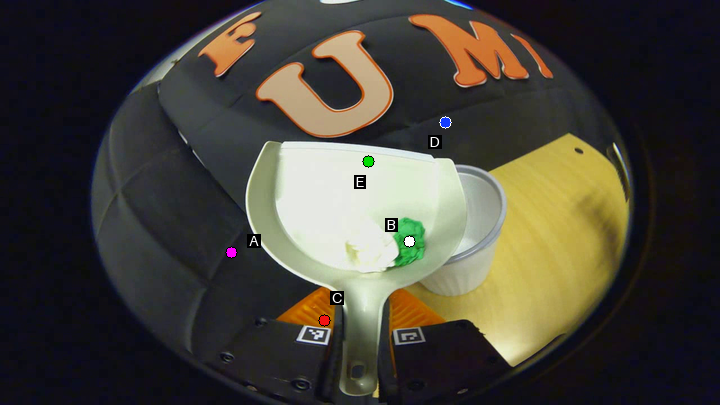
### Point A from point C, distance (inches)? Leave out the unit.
21.4

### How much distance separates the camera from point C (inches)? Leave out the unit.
3.1

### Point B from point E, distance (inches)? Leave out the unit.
3.6

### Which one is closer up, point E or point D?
point E

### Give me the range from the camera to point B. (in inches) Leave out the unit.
6.1

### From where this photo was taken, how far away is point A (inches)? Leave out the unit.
17.6

